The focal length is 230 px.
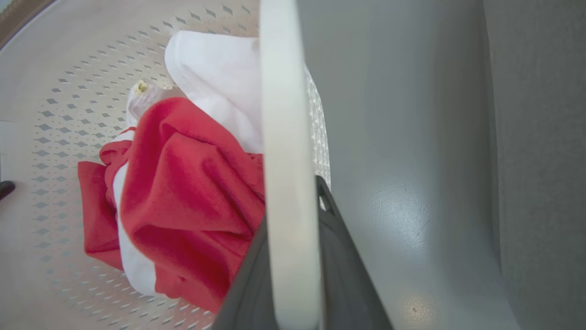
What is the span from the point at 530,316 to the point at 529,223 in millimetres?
73

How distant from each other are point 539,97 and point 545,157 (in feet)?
0.163

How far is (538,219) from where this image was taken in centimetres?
16.4

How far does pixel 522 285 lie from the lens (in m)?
0.177

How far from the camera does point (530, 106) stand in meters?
0.182

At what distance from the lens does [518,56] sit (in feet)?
0.653

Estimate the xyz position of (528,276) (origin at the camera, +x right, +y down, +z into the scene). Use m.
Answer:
(0.189, 0.092, 0.171)

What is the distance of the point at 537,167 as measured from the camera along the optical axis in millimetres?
170

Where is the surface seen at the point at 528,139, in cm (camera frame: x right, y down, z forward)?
(19.8, -2.0, 18.3)

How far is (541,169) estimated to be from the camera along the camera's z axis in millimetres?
165

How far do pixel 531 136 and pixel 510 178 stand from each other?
4.4cm

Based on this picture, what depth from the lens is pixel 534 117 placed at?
0.176 metres

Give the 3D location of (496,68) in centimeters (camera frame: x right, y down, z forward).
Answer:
(22.1, -10.3, 23.7)

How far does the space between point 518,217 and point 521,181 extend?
3.2 centimetres

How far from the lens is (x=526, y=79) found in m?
0.188

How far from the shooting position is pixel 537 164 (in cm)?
17.0
